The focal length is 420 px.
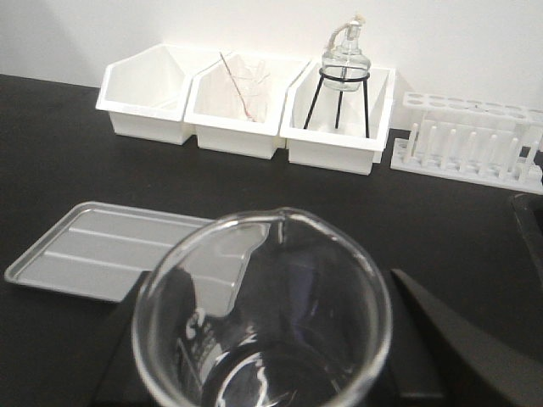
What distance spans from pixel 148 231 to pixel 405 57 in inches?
21.36

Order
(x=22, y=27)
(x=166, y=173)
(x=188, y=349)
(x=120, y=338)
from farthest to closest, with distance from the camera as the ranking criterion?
(x=22, y=27)
(x=166, y=173)
(x=188, y=349)
(x=120, y=338)

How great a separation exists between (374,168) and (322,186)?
0.109 meters

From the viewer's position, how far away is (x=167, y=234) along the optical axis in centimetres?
50.0

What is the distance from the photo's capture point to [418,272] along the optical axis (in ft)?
1.522

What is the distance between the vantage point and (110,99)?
71.5cm

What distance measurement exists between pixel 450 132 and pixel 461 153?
0.141ft

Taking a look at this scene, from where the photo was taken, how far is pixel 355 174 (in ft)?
2.147

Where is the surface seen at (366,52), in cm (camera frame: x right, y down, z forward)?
(17.9, -25.3, 76.6)

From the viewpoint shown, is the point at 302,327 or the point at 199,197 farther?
the point at 199,197

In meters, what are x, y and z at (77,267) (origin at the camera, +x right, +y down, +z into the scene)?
(-0.202, 0.081, 0.449)

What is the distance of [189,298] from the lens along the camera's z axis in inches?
4.37

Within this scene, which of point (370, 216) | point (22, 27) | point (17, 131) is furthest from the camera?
point (22, 27)

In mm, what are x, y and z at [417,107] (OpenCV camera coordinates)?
(227, -128, 643)

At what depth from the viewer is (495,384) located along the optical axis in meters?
0.065

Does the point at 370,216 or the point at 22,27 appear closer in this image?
the point at 370,216

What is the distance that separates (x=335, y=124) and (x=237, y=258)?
702 mm

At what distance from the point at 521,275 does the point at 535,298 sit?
35 millimetres

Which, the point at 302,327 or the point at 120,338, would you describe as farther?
the point at 302,327

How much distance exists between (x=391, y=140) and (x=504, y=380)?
0.735 m

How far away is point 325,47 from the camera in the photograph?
785mm

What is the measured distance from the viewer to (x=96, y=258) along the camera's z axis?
46.3 centimetres

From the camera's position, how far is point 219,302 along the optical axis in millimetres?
120
